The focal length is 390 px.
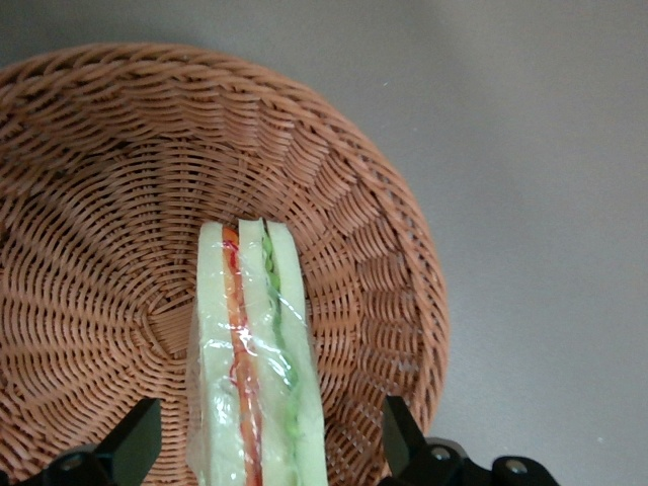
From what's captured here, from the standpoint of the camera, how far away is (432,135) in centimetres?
25.1

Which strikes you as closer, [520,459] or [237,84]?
[520,459]

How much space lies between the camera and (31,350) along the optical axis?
0.737 feet

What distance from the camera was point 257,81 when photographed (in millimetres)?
187

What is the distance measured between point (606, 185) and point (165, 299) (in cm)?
30.1

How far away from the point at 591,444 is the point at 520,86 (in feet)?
0.879

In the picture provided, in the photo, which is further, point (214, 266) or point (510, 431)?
point (510, 431)

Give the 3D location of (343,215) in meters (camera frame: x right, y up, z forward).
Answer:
(0.010, 0.019, 0.226)

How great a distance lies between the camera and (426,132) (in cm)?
25.1

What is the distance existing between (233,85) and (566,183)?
0.226 meters

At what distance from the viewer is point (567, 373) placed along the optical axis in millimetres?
285

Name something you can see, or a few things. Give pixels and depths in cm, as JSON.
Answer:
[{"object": "sandwich", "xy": [259, 353], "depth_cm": 17.1}]

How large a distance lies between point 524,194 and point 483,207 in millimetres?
31

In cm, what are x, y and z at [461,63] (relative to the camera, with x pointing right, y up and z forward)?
(8.5, 11.7, 24.8)

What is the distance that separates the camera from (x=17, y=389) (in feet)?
0.736

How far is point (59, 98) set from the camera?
184 millimetres

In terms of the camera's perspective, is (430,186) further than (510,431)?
No

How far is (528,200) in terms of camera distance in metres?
0.265
